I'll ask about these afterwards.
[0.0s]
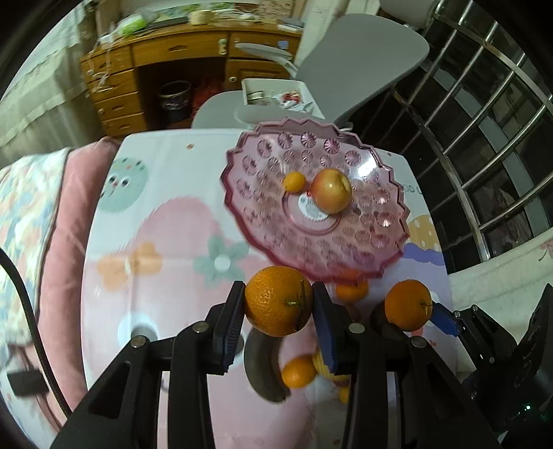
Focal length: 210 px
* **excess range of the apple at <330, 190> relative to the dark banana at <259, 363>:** 3.1 in
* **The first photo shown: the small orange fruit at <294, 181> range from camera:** 12.2 in
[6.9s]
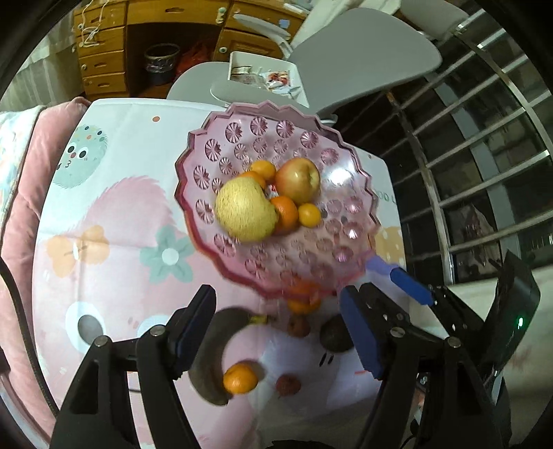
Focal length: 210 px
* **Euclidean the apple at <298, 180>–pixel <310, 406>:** 12.9 in
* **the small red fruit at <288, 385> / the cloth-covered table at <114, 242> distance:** 11.0 in
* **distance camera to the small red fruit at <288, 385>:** 8.6 in
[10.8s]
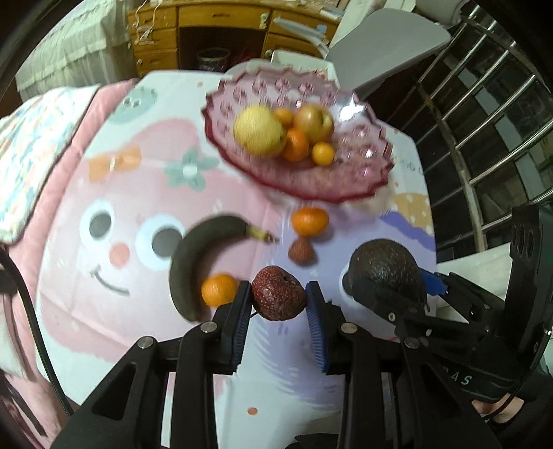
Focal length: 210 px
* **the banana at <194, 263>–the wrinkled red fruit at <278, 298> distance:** 5.3 in
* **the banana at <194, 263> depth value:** 8.2 in
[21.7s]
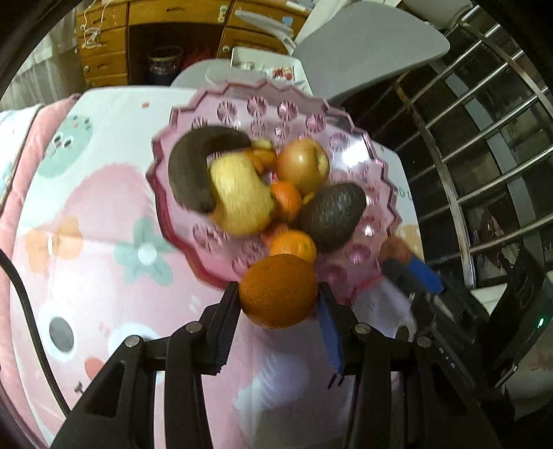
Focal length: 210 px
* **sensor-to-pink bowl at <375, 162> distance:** 9.9 in
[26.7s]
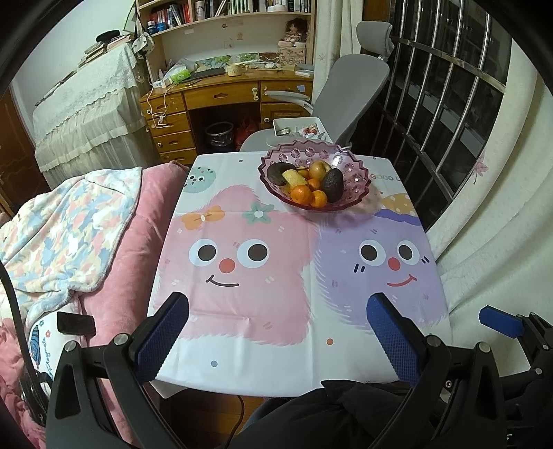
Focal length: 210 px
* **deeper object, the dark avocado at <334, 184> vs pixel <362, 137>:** pixel <362, 137>
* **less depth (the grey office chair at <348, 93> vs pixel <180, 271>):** pixel <180, 271>
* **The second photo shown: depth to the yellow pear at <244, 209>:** 7.9 in
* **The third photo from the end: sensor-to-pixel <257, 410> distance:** 7.5 in
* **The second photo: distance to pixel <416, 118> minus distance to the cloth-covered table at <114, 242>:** 10.1 in
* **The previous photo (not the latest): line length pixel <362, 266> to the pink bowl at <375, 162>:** 5.7 in
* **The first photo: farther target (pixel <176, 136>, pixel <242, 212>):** pixel <176, 136>
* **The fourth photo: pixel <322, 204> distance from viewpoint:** 7.2 in
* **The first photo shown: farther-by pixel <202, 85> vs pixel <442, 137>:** 25.4 in
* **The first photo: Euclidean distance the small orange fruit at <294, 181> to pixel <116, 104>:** 48.7 in
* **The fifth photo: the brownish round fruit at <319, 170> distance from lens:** 19.8 in
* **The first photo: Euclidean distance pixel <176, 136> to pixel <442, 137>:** 26.6 in
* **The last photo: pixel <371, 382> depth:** 11.3 in
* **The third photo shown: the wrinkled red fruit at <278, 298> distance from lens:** 4.1 in
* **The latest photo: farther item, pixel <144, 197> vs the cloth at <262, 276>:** pixel <144, 197>
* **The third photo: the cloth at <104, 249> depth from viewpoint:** 8.3 in
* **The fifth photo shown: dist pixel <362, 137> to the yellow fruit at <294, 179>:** 31.3 in
